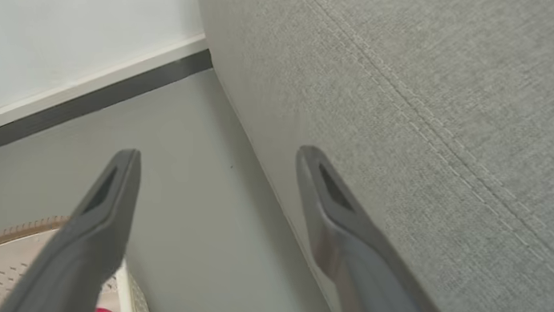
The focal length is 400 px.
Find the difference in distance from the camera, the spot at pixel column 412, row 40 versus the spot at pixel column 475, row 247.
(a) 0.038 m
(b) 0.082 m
(a)

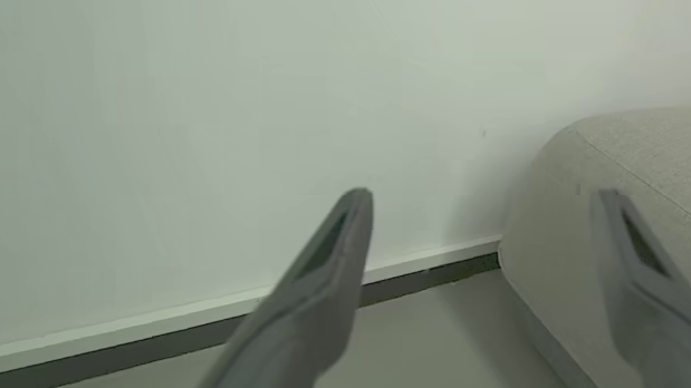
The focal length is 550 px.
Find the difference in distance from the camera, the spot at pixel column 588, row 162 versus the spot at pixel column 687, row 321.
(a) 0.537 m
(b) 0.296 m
(a)

